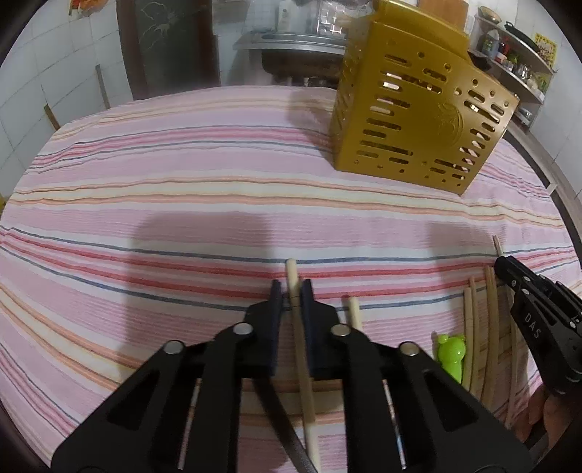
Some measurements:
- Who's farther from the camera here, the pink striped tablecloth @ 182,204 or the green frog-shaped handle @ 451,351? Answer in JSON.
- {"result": "pink striped tablecloth"}
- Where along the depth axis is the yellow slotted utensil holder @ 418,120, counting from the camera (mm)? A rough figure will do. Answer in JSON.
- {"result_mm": 137}
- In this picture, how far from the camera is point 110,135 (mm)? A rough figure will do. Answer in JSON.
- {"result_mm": 201}
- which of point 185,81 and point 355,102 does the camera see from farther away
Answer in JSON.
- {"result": "point 185,81"}
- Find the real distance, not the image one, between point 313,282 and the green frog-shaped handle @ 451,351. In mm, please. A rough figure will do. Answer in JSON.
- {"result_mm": 100}
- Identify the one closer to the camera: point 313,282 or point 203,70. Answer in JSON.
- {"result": "point 313,282"}
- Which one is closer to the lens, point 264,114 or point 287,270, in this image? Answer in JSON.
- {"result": "point 287,270"}
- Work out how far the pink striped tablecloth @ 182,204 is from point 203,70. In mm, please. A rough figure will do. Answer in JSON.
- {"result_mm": 1451}
